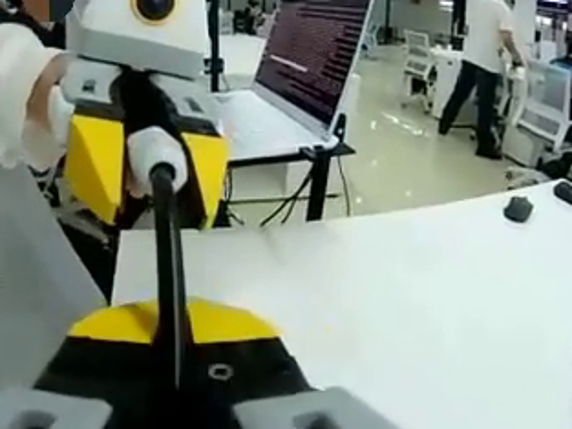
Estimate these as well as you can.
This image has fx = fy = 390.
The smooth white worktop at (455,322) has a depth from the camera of 49 centimeters.
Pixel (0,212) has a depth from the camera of 29 centimeters.
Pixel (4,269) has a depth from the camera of 28 centimeters.
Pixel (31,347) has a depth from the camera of 29 centimeters.
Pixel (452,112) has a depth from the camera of 367 centimeters.
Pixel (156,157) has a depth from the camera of 13 centimeters.
